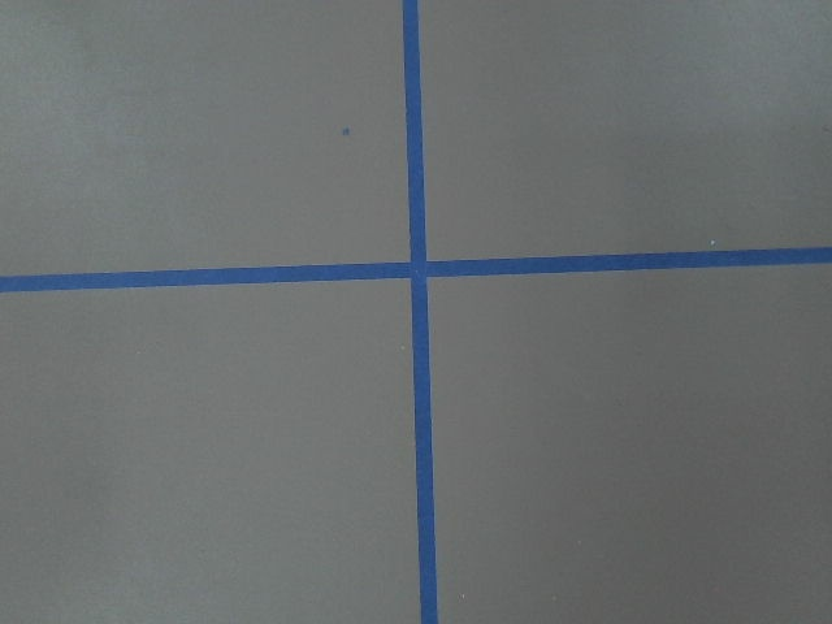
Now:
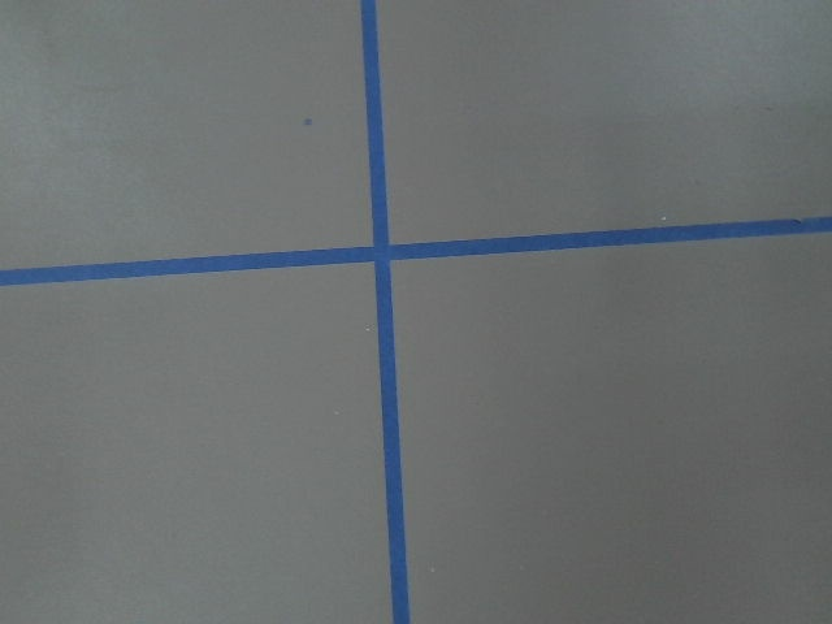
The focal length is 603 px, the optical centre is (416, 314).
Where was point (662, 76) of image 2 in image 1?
[715, 92]
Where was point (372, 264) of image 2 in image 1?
[408, 281]
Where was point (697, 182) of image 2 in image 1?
[748, 205]
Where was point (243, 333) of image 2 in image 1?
[276, 347]
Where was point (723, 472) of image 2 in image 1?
[763, 506]
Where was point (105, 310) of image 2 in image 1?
[138, 319]
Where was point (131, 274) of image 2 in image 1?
[164, 284]
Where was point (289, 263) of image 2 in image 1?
[324, 277]
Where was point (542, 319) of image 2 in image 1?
[582, 342]
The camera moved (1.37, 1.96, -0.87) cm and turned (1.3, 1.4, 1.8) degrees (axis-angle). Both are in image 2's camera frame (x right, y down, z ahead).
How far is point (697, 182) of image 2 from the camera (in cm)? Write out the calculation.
Same point in image 1: (748, 205)
Lens distortion: small
Corrected for the turn = (748, 205) rotated by (-1.3, -1.4, -1.8) degrees = (724, 210)
Parallax in y = 210 - 182 = 28 px
Pixels from centre = 210 - 314 = -104 px
Depth = (focal length * move down - pixels from centre * move ahead) / parallax = (603 * 1.96 - (-104) * (-0.87)) / 28 = (1181.88 - 90.48) / 28 = 1091.4 / 28 = 39.0 cm
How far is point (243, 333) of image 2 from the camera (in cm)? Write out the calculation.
Same point in image 1: (276, 347)
Lens distortion: small
Corrected for the turn = (276, 347) rotated by (-1.3, -1.4, -1.8) degrees = (261, 366)
Parallax in y = 366 - 333 = 33 px
Pixels from centre = 366 - 314 = 52 px
Depth = (focal length * move down - pixels from centre * move ahead) / parallax = (603 * 1.96 - 52 * (-0.87)) / 33 = (1181.88 - (-45.24)) / 33 = 1227.12 / 33 = 37.2 cm
